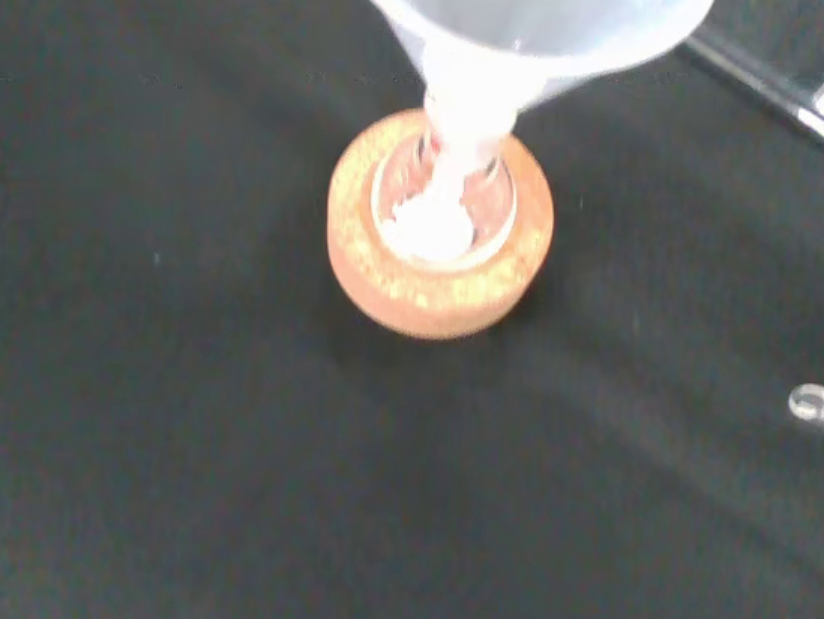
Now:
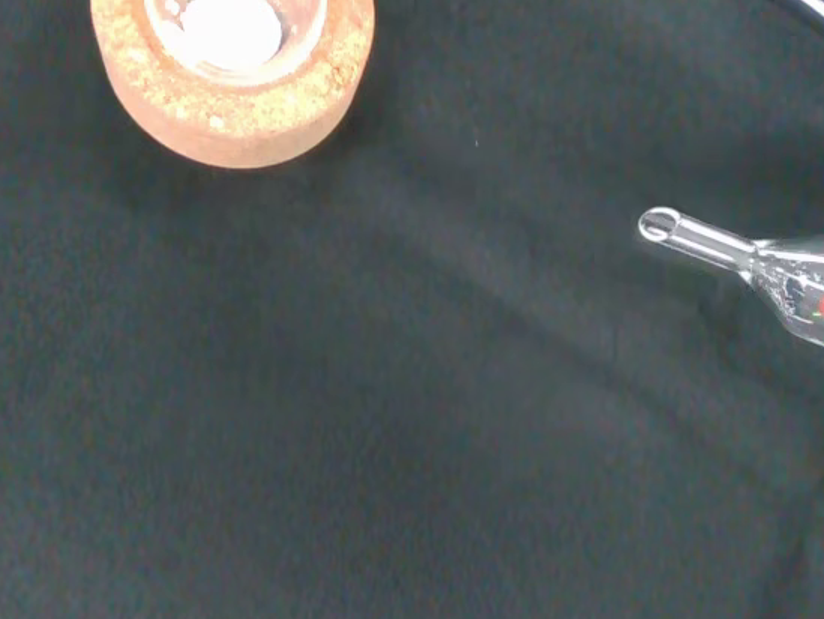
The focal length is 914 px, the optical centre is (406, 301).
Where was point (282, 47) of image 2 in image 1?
[475, 243]
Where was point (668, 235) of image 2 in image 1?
[817, 413]
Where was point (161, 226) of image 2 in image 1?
[367, 383]
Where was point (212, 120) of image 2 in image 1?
[418, 299]
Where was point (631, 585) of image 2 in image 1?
out of view
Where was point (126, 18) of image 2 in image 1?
[355, 218]
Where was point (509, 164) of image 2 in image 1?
[665, 342]
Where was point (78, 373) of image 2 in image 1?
[294, 504]
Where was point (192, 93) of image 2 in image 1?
[403, 277]
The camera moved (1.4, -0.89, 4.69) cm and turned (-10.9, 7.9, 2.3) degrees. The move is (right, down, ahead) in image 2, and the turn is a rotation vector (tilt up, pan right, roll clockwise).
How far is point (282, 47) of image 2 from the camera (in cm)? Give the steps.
Same point in image 1: (475, 243)
Lens distortion: small
Without the rotation = (475, 243) rotated by (10.9, -7.9, -2.3) degrees = (343, 64)
Shift in x = 343 - 282 = 61 px
Pixels from centre = 343 - 406 = -63 px
Depth = (focal length · move right - pixels from centre · move ahead) / shift = (914 · 1.4 - (-63) · 4.69) / 61 = (1279.6 - (-295.47)) / 61 = 1575.07 / 61 = 25.8 cm
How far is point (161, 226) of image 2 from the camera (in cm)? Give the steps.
Same point in image 1: (367, 383)
Lens distortion: small
Without the rotation = (367, 383) rotated by (10.9, -7.9, -2.3) degrees = (239, 212)
Shift in x = 239 - 161 = 78 px
Pixels from centre = 239 - 406 = -167 px
Depth = (focal length · move right - pixels from centre · move ahead) / shift = (914 · 1.4 - (-167) · 4.69) / 78 = (1279.6 - (-783.23)) / 78 = 2062.83 / 78 = 26.4 cm
